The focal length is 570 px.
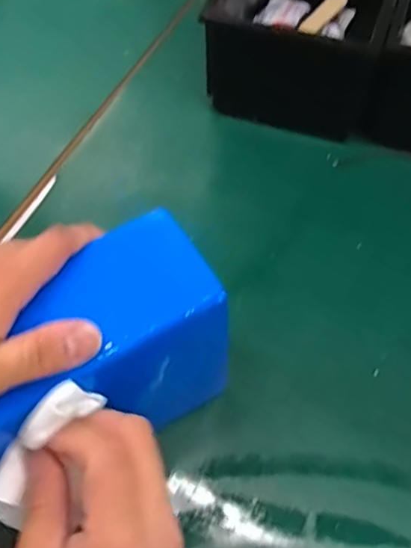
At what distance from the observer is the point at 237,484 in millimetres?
389

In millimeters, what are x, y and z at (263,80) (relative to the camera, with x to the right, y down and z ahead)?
(54, -178, 511)

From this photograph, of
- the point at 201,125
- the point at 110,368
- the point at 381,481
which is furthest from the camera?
the point at 201,125

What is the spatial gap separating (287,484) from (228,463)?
40mm

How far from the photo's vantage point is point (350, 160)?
0.517m

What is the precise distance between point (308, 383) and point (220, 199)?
0.591 feet

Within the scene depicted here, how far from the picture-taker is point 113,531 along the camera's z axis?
258 millimetres

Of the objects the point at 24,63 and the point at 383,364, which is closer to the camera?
the point at 383,364

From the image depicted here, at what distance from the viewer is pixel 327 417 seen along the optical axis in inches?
16.17

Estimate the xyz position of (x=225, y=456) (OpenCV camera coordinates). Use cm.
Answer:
(1.3, 11.9, 39.7)

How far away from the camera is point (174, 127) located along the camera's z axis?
0.551 metres

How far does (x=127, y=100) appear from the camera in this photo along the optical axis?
0.565 m

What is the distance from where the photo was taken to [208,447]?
1.309 ft

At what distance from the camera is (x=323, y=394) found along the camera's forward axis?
0.421 metres

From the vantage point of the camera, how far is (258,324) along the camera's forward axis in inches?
17.74

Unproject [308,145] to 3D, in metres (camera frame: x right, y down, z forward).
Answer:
(0.097, -0.122, 0.532)

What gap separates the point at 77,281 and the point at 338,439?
8.36 inches

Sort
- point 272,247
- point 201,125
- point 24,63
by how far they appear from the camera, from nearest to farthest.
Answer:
point 272,247 < point 201,125 < point 24,63

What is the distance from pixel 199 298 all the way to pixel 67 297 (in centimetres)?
6.8

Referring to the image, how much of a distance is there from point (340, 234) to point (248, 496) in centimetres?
21.8

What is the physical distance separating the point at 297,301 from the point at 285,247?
4.9cm

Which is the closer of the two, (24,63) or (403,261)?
(403,261)

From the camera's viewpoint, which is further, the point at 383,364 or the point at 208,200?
the point at 208,200
